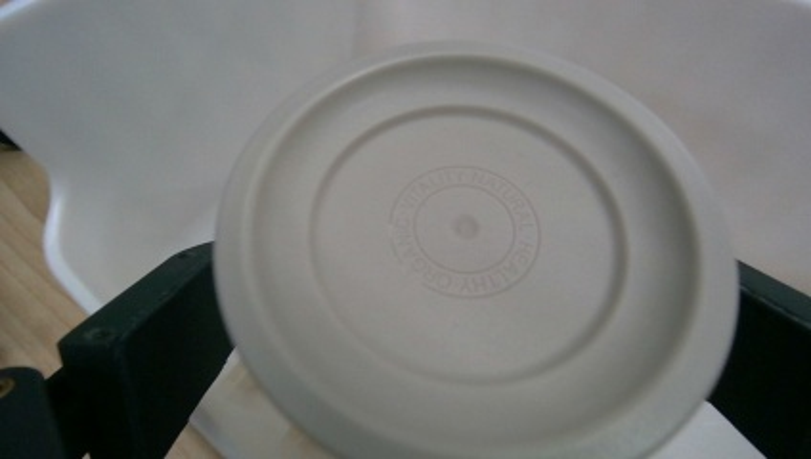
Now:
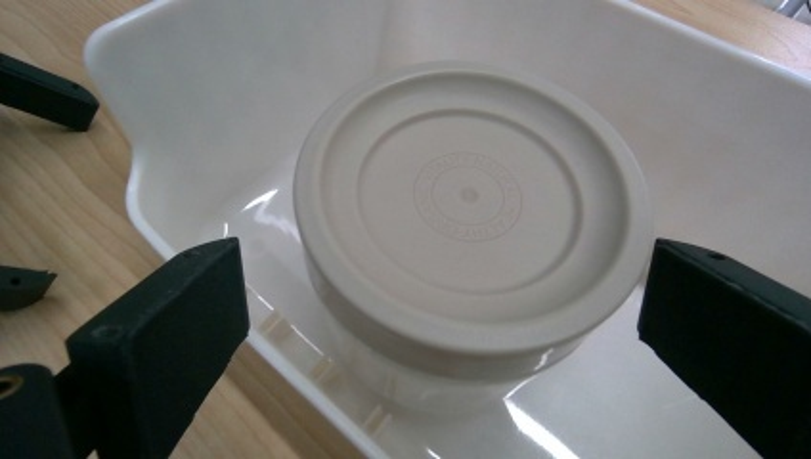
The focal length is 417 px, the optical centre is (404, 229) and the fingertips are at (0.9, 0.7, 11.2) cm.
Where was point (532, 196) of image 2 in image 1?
[554, 224]
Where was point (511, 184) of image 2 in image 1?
[524, 209]
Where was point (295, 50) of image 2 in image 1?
[249, 40]
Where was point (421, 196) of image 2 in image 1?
[399, 232]
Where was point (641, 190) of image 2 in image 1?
[711, 212]
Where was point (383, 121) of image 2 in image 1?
[348, 127]
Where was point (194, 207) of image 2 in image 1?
[127, 249]
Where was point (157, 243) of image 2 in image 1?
[84, 300]
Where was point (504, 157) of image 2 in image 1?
[512, 170]
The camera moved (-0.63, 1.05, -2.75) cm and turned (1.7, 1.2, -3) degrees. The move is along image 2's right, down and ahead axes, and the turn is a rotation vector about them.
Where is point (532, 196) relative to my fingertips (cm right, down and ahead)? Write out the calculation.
Same point in image 1: (554, 224)
Lens distortion: small
With the camera's turn undone = (554, 224) rotated by (-1.7, -1.2, 3) degrees = (544, 244)
Parallax in y = 244 − 196 = 48 px
Pixels from centre = 244 − 229 = 15 px
Depth = (focal length × move down − pixels from centre × move ahead) ÷ parallax = (417 × 1.05 − 15 × (-2.75)) ÷ 48 = (437.85 − (-41.25)) ÷ 48 = 479.1 ÷ 48 = 10.0 cm
Right of the camera = (x − centre x) × depth ÷ focal length = (532 − 404) × 10.0 ÷ 417 = 3.1 cm
Down from the camera = (y − centre y) × depth ÷ focal length = (196 − 229) × 10.0 ÷ 417 = -0.8 cm
Offset = (right, down, depth) − fingertips = (3.1, -0.8, 10.0) − (0.9, 0.7, 11.2) = (2.2, -1.5, -1.2) cm
Between the fingers? maybe
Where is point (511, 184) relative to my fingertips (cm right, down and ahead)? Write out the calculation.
Same point in image 1: (524, 209)
Lens distortion: small
With the camera's turn undone = (524, 209) rotated by (-1.7, -1.2, 3) degrees = (515, 227)
Parallax in y = 227 − 184 = 43 px
Pixels from centre = 227 − 229 = -2 px
Depth = (focal length × move down − pixels from centre × move ahead) ÷ parallax = (417 × 1.05 − (-2) × (-2.75)) ÷ 43 = (437.85 − 5.5) ÷ 43 = 432.35 ÷ 43 = 10.1 cm
Right of the camera = (x − centre x) × depth ÷ focal length = (511 − 404) × 10.1 ÷ 417 = 2.6 cm
Down from the camera = (y − centre y) × depth ÷ focal length = (184 − 229) × 10.1 ÷ 417 = -1.1 cm
Offset = (right, down, depth) − fingertips = (2.6, -1.1, 10.1) − (0.9, 0.7, 11.2) = (1.7, -1.8, -1.1) cm
Between the fingers? no
